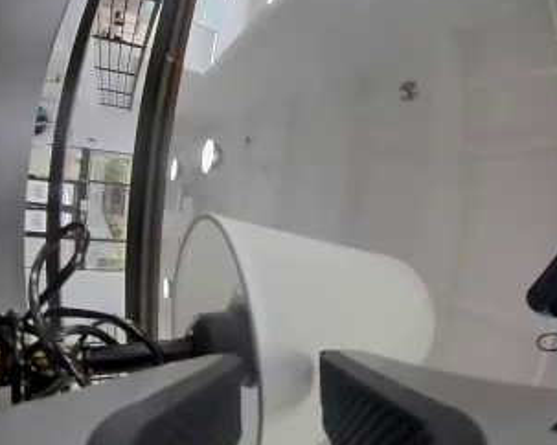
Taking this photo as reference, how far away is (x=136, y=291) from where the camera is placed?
57.1 cm

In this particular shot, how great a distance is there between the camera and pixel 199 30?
495.2cm

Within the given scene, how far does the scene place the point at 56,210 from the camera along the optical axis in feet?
1.61

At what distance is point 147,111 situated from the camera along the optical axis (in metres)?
0.55

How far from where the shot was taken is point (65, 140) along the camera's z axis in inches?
18.85

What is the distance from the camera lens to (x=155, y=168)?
22.37 inches

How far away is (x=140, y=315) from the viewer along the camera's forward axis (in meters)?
0.57

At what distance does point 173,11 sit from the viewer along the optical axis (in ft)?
1.79

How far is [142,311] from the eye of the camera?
0.58 m
